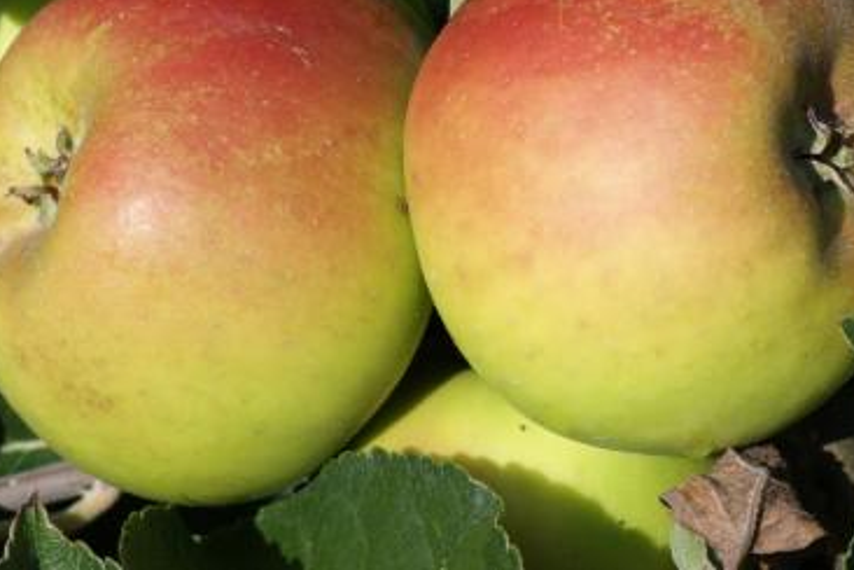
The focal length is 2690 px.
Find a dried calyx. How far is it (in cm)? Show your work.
Position in the image: (47, 176)
Edge pixels: (38, 216), (66, 129)
Size in the image = sqrt((66 - 38)**2 + (216 - 129)**2) = 91 px
Real size ~ 1.2 cm
Distance = focal length * real size / size in the image = 2690 * 1.2 / 91 = 35.5 cm
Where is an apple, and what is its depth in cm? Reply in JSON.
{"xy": [197, 220], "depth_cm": 34.2}
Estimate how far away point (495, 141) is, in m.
0.334
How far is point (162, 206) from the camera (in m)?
0.342
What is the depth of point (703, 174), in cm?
32.4
